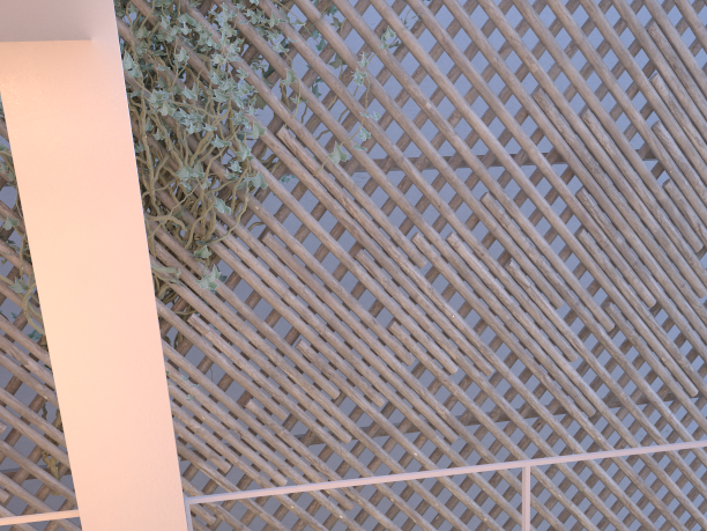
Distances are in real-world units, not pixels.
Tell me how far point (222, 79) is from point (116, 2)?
33 cm

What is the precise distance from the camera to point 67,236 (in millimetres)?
1360

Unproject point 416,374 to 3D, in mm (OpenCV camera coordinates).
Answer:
(205, 328, 3268)

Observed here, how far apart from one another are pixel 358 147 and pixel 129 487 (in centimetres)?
180

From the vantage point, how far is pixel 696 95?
3529 mm

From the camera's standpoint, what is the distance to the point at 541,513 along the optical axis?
335cm

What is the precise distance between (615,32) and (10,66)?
8.00 ft

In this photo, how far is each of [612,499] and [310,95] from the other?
8.72 ft

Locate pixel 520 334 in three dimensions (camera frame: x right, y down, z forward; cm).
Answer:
(55, 21, 333)

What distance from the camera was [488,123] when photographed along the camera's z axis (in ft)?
11.0

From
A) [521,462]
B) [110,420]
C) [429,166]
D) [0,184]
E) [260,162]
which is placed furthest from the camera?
[429,166]

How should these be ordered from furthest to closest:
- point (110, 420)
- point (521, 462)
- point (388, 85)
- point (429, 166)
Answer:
point (388, 85) → point (429, 166) → point (521, 462) → point (110, 420)

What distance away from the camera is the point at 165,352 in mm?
2954

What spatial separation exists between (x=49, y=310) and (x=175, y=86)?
5.59ft

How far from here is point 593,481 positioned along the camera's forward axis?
3.48m

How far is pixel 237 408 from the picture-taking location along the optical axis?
3011mm

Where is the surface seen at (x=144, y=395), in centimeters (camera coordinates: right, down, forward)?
(-29, 17, 137)

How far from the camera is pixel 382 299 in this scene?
3.18 metres

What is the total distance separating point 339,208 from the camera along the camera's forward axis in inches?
123

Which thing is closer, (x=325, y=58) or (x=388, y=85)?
(x=325, y=58)

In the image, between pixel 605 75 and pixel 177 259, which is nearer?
pixel 177 259

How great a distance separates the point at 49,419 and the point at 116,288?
3.06 meters
